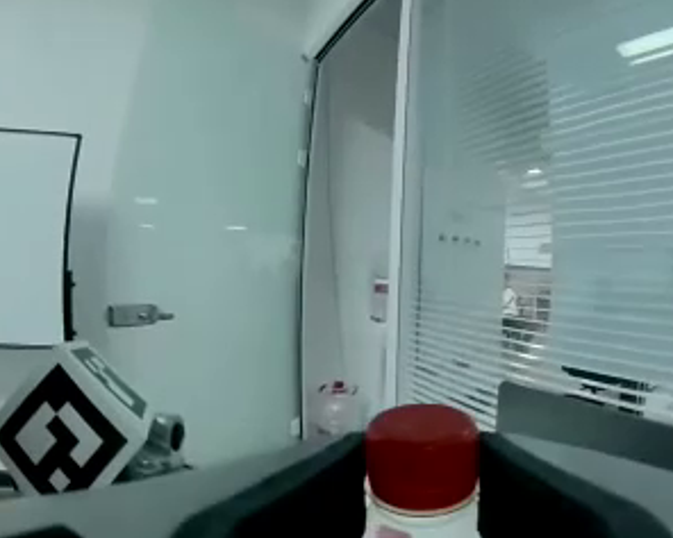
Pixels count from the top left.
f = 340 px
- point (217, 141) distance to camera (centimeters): 161
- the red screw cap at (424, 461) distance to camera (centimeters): 9
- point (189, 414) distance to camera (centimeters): 154
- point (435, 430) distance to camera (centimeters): 10
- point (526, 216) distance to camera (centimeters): 59
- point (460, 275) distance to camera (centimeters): 75
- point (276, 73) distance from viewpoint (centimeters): 172
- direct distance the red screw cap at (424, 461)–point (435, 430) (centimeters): 1
